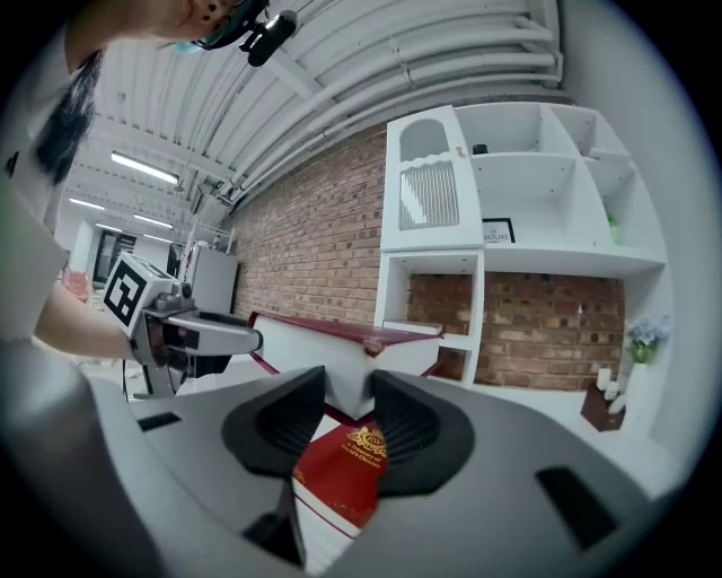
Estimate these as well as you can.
Prompt: need distance the book at (337, 355) to the point at (465, 198)
Round it.
Response: ~21 inches

Prompt: Give me the range from the camera to the book at (337, 355). Round it.
Response: ~4 inches

Prompt: Could you work out the distance between the point at (285, 149) and the point at (466, 286)? Round it.
Response: ~75 inches

Prompt: Could you tell me how far apart the point at (258, 397) and the point at (337, 253) really are? Round it.
Response: ~41 inches

Prompt: between the point at (349, 370) and the point at (333, 236) which is further from camera
Response: the point at (333, 236)

